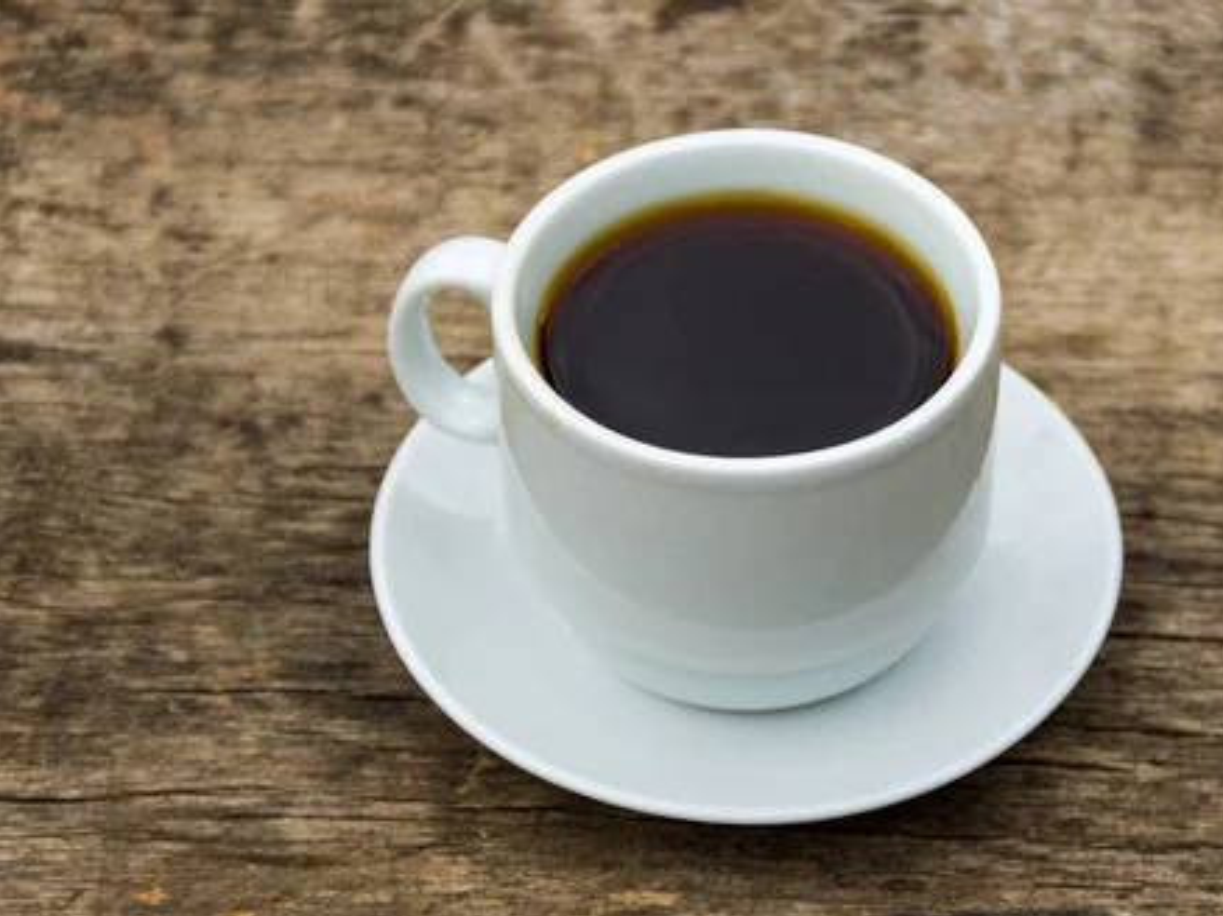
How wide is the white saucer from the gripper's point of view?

5.1in

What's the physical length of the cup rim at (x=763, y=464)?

3.3in

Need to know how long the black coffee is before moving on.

2.9in

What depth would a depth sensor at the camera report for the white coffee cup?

19.0in

